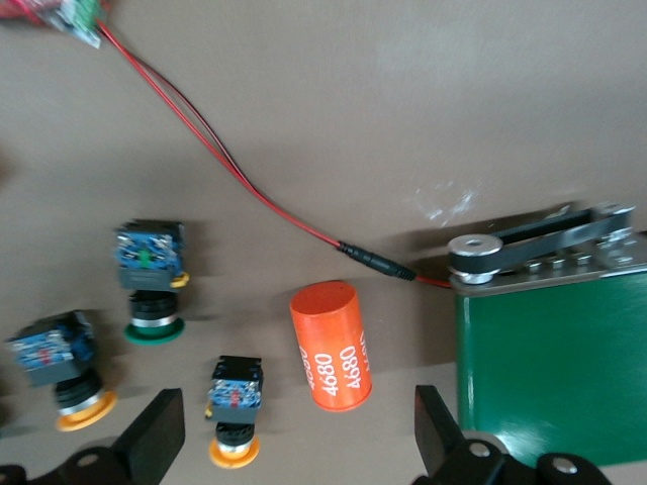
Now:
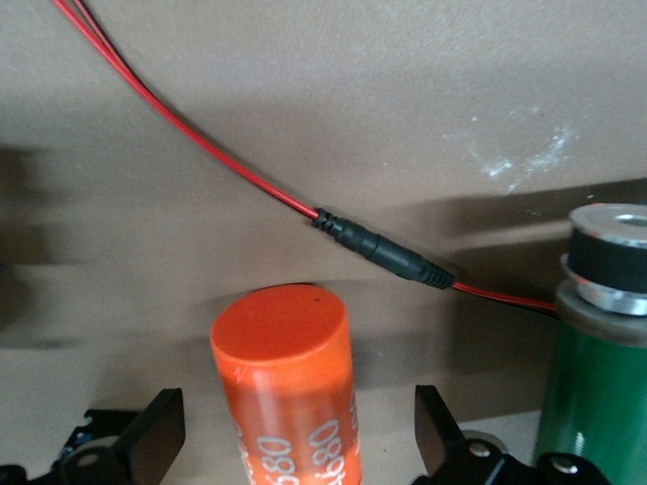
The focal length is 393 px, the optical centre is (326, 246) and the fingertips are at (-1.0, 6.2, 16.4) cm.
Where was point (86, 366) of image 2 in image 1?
[221, 329]
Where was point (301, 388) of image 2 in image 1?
[335, 327]
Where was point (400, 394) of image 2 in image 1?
[394, 345]
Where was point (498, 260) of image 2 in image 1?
[442, 263]
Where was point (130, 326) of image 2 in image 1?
[245, 307]
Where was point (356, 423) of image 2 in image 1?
[365, 352]
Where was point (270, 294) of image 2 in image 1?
[318, 286]
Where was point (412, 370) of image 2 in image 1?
[400, 330]
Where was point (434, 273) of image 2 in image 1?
[403, 271]
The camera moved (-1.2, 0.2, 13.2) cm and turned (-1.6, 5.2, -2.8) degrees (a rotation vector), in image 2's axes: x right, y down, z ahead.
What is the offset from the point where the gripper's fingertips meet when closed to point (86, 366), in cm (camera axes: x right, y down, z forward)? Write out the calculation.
Same point in image 1: (221, 329)
Lens distortion: small
Corrected for the turn = (221, 329) rotated by (1.6, -5.2, 2.8) degrees = (179, 314)
Parallax in x = 179 - 86 = 93 px
Pixels from centre = 179 - 326 = -147 px
Depth = (focal length * move right - pixels from centre * move ahead) / parallax = (393 * (-1.2) - (-147) * 13.2) / 93 = (-471.6 - (-1940.4)) / 93 = 1468.8 / 93 = 15.8 cm
Right of the camera: about -9.8 cm
Down from the camera: about 4.9 cm
Offset = (right, down, depth) - fingertips = (-9.8, 4.9, 15.8) - (-1.0, 6.2, 16.4) = (-8.8, -1.3, -0.6) cm
Would closing now pinch that exact spot? no
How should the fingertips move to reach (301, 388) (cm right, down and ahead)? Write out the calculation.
Same point in image 1: (335, 327)
Lens distortion: small
Corrected for the turn = (335, 327) rotated by (1.6, -5.2, 2.8) degrees = (296, 315)
Parallax in y = 315 - 388 = -73 px
Pixels from centre = 315 - 246 = 69 px
Depth = (focal length * move down - pixels from centre * move ahead) / parallax = (393 * 0.2 - 69 * 13.2) / (-73) = (78.6 - 910.8) / (-73) = -832.2 / (-73) = 11.4 cm
Right of the camera = (x - centre x) * depth / focal length = (301 - 326) * 11.4 / 393 = -0.7 cm
Down from the camera = (y - centre y) * depth / focal length = (388 - 246) * 11.4 / 393 = 4.1 cm
Offset = (right, down, depth) - fingertips = (-0.7, 4.1, 11.4) - (-1.0, 6.2, 16.4) = (0.3, -2.1, -5.0) cm
Would closing now pinch that exact spot? no
